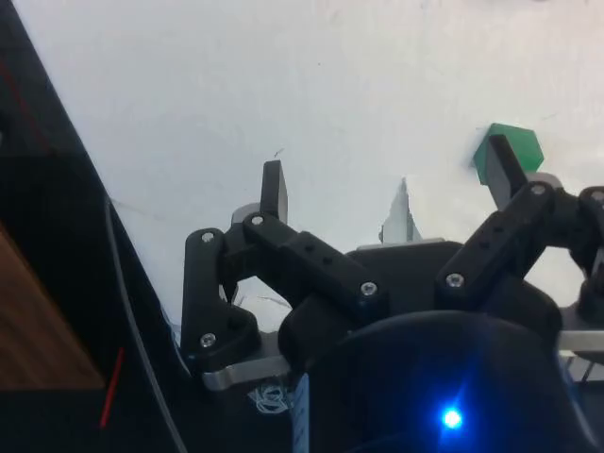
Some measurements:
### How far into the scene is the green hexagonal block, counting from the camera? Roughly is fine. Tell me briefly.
About 61 cm.

